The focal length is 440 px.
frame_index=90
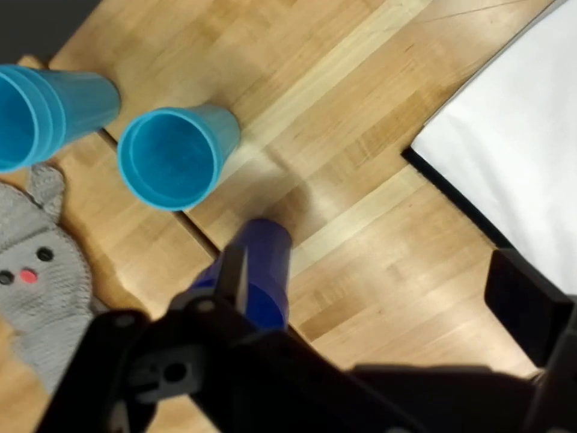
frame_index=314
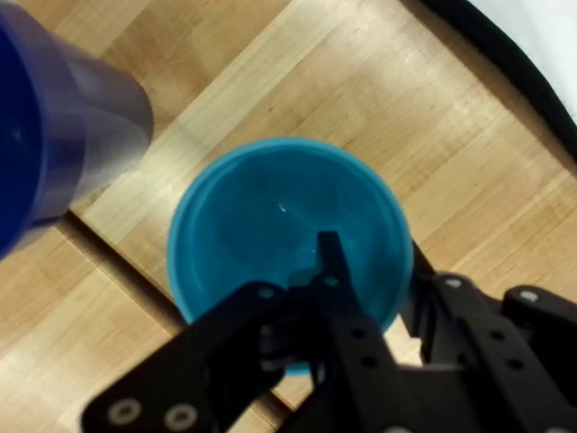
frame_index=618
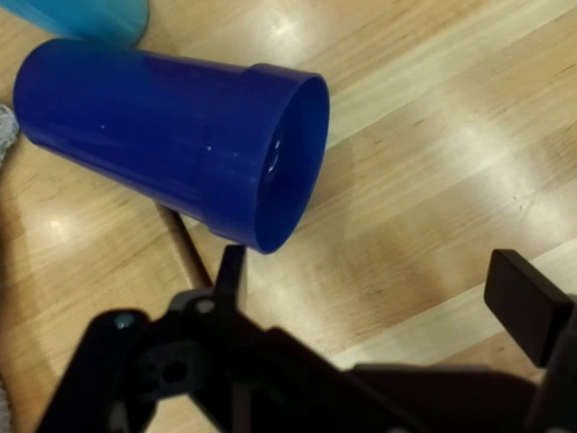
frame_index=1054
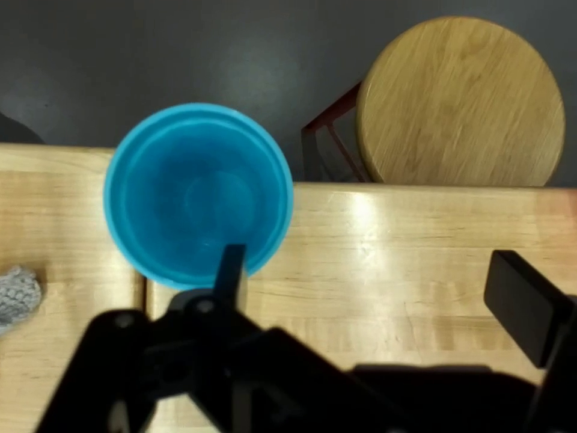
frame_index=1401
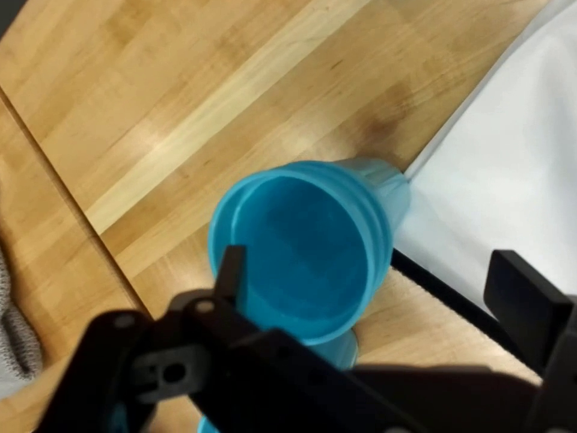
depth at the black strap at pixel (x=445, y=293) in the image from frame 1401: 30 cm.
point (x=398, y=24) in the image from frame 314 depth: 25 cm.
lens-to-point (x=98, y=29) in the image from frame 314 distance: 24 cm.
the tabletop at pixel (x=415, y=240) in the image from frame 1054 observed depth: 34 cm.
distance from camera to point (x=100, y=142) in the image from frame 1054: 130 cm.
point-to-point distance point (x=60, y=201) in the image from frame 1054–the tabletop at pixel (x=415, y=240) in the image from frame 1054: 26 cm.
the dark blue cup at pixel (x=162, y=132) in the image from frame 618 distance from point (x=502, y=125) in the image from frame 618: 18 cm.
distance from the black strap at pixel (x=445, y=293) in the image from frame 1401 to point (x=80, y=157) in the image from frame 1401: 33 cm.
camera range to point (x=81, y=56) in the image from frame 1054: 132 cm.
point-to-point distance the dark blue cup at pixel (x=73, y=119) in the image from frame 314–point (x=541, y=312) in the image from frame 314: 14 cm.
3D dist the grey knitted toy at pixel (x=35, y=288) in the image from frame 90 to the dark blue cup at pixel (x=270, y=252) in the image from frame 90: 30 cm.
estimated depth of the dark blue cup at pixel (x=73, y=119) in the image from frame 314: 13 cm.
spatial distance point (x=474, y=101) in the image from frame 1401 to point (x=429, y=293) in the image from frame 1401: 13 cm.
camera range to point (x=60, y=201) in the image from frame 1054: 31 cm.
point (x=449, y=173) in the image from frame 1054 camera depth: 67 cm.
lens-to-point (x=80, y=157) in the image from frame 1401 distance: 40 cm.
